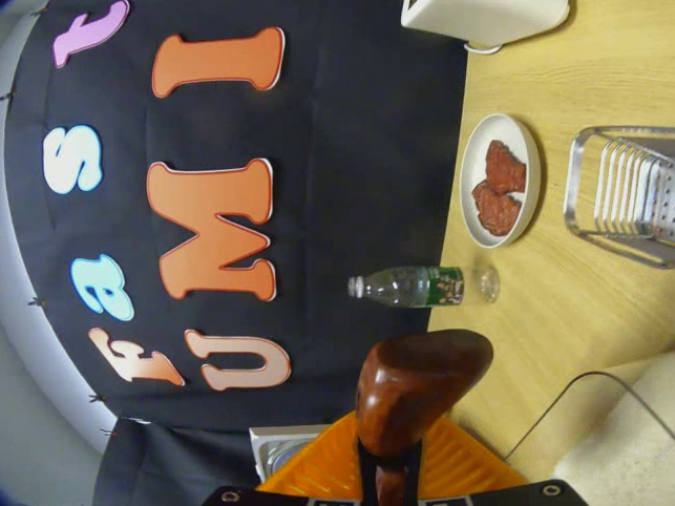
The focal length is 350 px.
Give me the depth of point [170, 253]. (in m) 0.76 metres
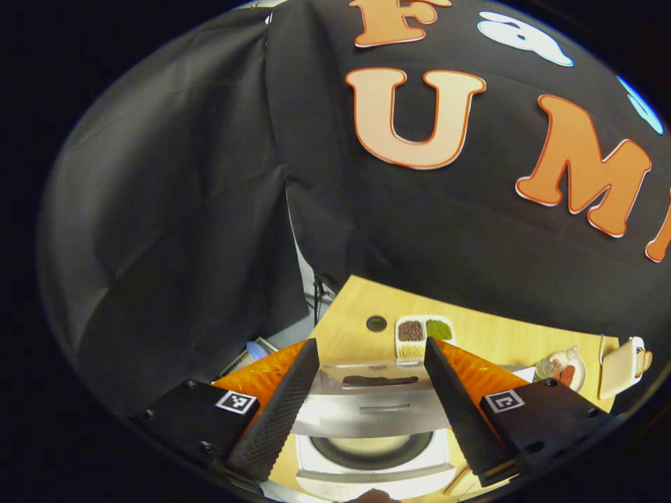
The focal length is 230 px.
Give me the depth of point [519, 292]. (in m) 0.46 metres
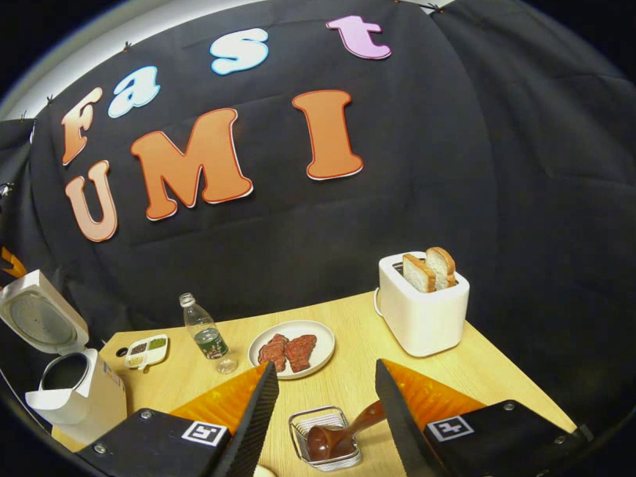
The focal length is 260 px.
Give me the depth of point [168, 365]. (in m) 0.50 metres
